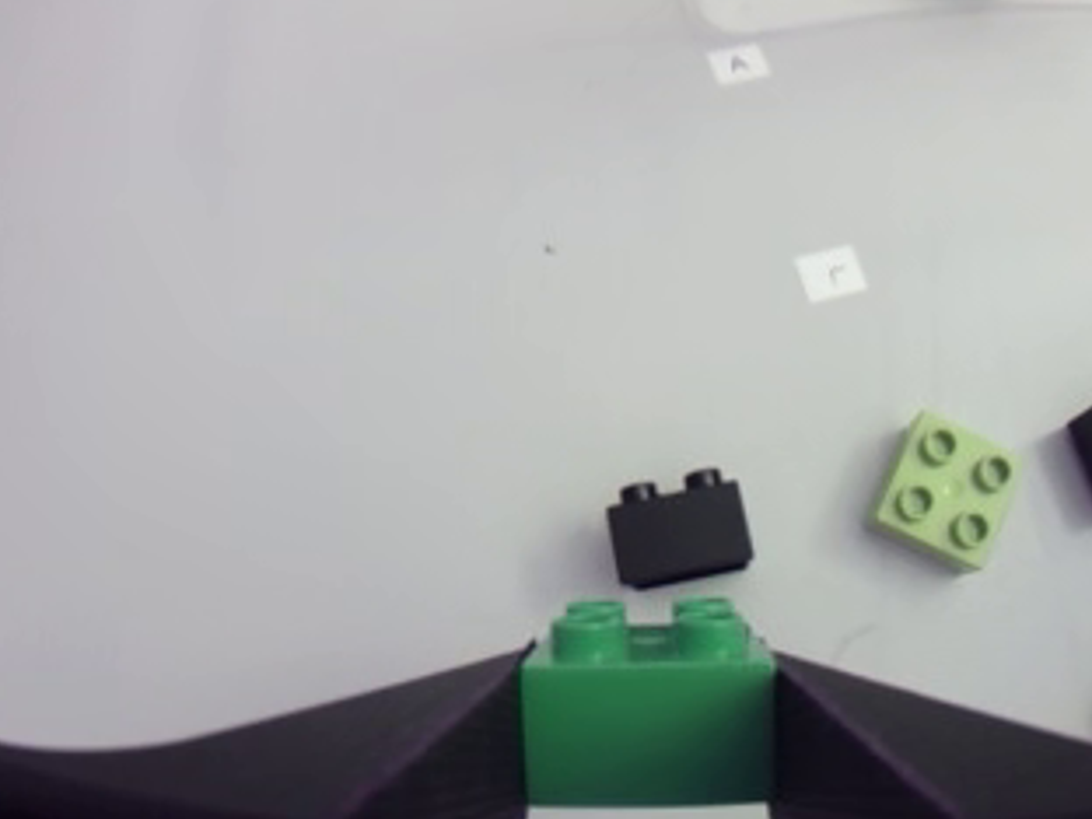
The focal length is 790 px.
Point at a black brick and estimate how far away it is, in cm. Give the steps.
Pixel: (680, 526)
Opposite edges: (614, 542), (745, 515)
Size in the image = sqrt((745 - 614)^2 + (542 - 515)^2) = 134 px
True size ≈ 3.1 cm
Depth = focal length * true size / size in the image = 790 * 3.1 / 134 = 18.3 cm
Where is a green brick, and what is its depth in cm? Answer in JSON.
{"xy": [649, 719], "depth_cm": 9.6}
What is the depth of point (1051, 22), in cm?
23.9
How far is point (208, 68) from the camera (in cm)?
27.3
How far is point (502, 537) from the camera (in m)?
0.22
